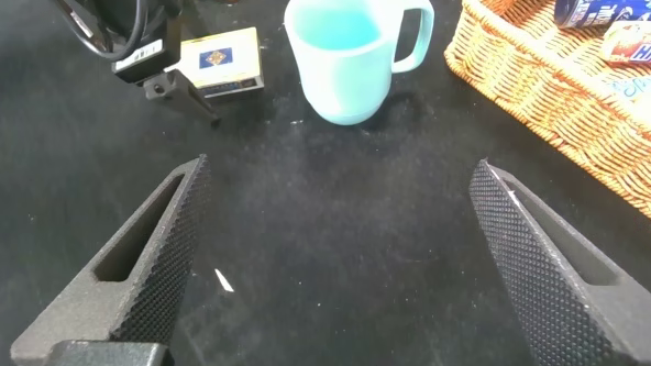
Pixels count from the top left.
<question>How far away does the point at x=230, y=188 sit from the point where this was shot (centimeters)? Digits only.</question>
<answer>30.2</answer>
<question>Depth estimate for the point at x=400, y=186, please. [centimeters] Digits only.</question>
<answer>29.0</answer>
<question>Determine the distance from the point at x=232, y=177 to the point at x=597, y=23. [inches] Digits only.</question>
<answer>13.3</answer>
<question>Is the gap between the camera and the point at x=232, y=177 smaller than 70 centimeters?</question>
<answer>Yep.</answer>
